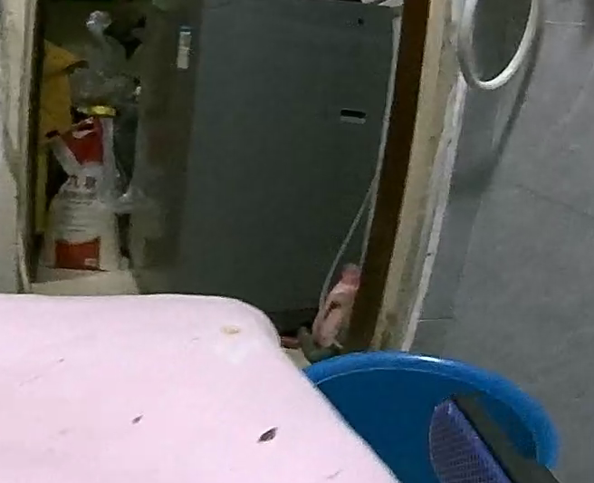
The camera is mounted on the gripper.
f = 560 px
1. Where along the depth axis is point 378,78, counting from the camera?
132.5 cm
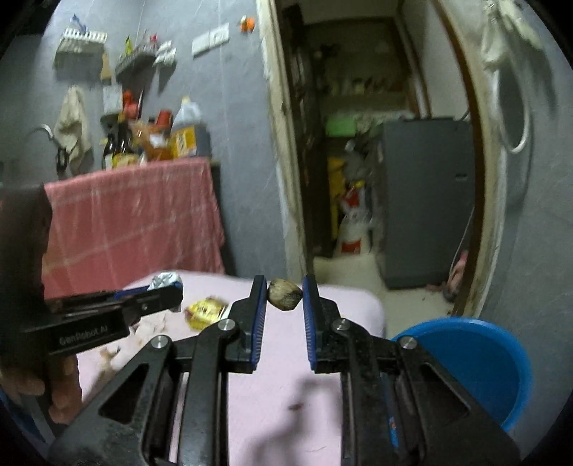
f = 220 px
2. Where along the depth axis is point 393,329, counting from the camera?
78.8 cm
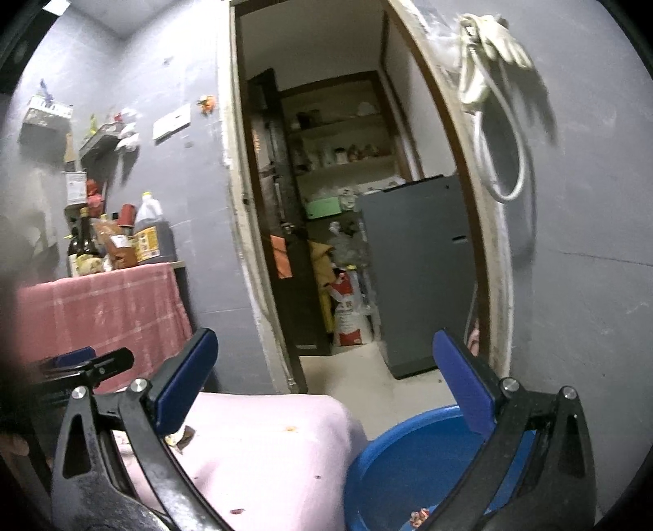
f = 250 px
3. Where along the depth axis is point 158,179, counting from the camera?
71.1 cm
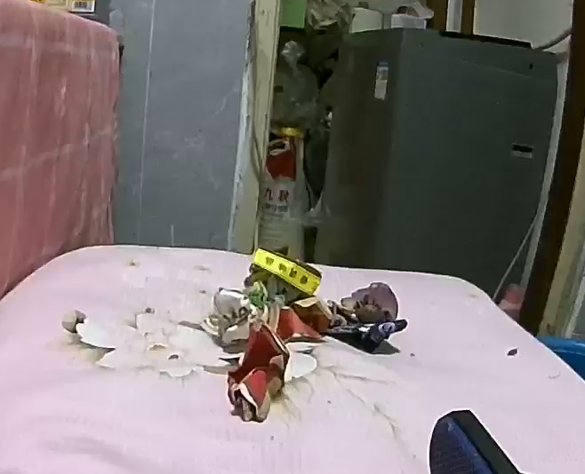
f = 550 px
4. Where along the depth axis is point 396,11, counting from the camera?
211.6 cm
